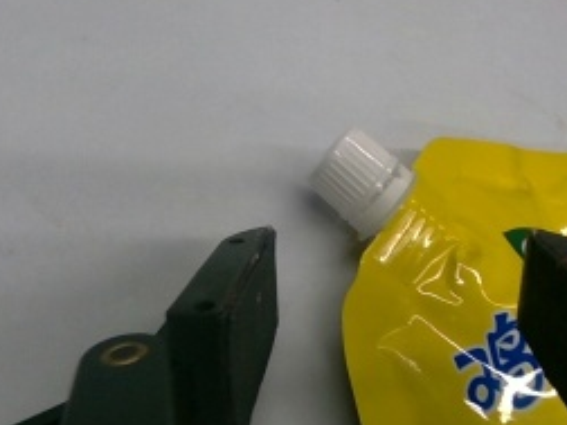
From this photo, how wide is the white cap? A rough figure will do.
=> Roughly 2 centimetres.
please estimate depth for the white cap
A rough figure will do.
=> Maybe 12 centimetres.
